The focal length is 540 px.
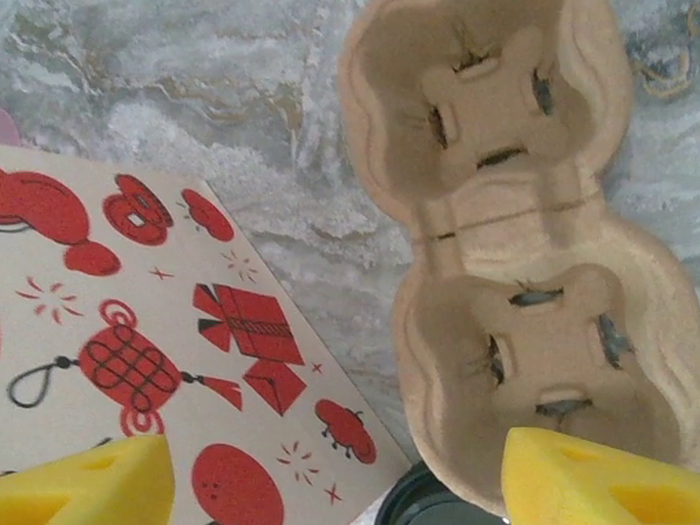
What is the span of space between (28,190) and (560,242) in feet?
0.703

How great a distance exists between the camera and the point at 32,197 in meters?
0.220

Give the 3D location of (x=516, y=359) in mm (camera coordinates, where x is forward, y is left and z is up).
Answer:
(232, -71, -41)

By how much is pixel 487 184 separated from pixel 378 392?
0.433ft

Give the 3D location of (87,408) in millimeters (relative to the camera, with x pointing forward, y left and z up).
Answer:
(167, 83, -46)

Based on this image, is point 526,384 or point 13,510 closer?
point 13,510

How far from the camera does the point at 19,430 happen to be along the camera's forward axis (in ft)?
0.482

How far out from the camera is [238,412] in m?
0.214

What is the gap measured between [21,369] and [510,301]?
18.6 centimetres

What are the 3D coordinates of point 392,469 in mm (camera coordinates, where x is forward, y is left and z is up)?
(261, -20, -100)

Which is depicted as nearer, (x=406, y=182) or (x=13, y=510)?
(x=13, y=510)

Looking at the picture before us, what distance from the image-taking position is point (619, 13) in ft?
0.761

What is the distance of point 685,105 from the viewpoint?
221mm

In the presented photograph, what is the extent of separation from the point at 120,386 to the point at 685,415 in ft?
0.604

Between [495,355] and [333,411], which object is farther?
[333,411]

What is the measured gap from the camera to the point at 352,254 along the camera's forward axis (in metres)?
0.290

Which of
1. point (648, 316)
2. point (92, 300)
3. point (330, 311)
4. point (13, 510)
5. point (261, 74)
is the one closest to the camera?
point (13, 510)

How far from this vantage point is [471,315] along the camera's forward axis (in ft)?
0.764

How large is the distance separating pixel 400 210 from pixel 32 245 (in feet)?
0.473

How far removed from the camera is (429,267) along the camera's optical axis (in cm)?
21.4

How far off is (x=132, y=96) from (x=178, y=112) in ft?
0.155

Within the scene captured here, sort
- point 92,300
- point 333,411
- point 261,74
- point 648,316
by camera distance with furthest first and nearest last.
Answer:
point 261,74 → point 333,411 → point 92,300 → point 648,316

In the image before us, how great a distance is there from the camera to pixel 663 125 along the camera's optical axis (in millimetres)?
224
